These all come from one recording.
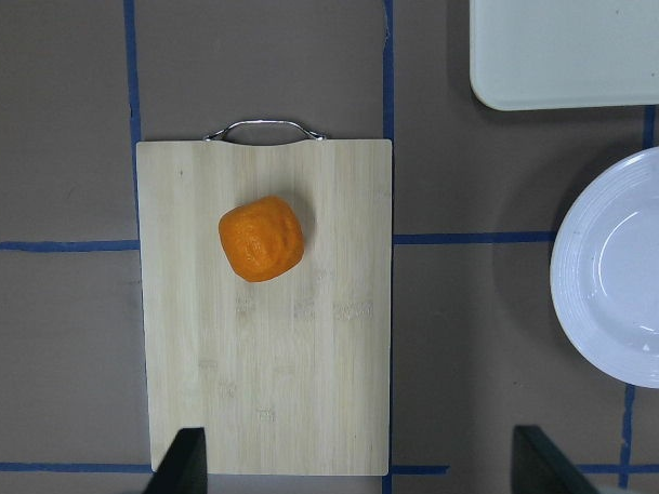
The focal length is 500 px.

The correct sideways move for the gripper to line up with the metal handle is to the left.
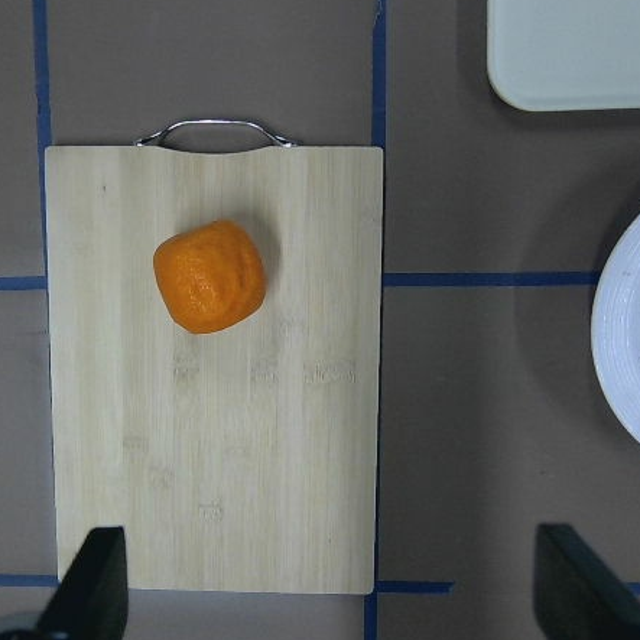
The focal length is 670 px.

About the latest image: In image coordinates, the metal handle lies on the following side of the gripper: left.
